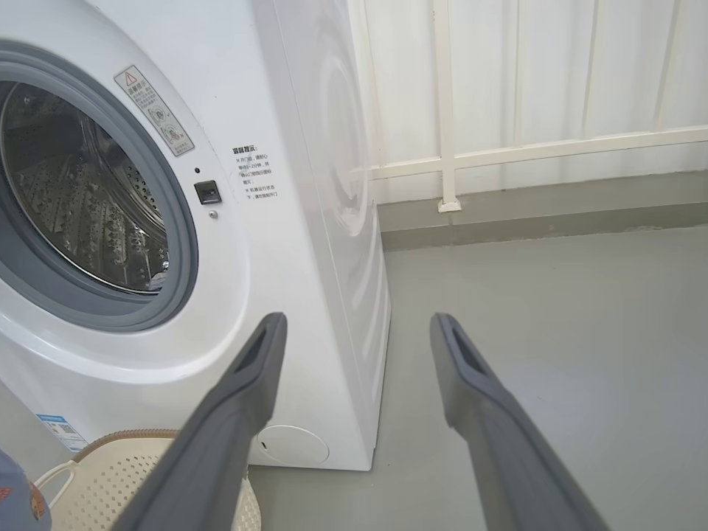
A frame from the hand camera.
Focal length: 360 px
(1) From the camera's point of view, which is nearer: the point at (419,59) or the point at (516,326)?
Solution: The point at (516,326).
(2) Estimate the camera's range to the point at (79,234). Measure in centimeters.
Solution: 55.4 cm.
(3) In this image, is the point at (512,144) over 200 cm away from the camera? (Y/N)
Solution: N.
